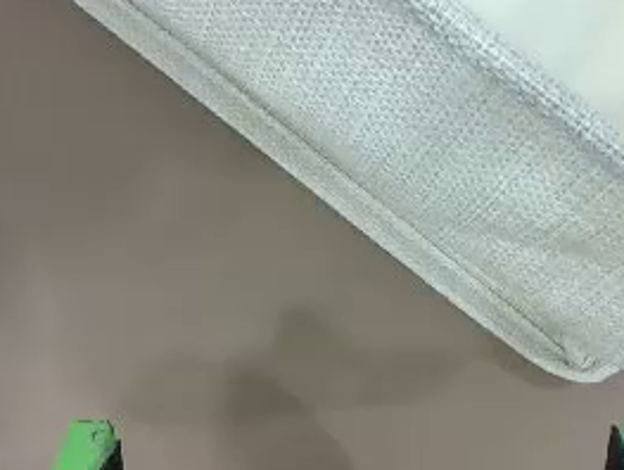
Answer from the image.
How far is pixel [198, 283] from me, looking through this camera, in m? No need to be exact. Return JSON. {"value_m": 0.24}
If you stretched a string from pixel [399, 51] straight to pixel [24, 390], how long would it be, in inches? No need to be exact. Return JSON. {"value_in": 6}
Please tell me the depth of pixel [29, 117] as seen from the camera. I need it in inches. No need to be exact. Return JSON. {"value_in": 10}
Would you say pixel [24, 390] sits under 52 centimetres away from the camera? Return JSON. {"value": true}
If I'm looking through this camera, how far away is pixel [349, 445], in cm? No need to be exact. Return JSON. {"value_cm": 24}
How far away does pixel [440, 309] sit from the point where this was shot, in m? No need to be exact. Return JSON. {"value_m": 0.25}
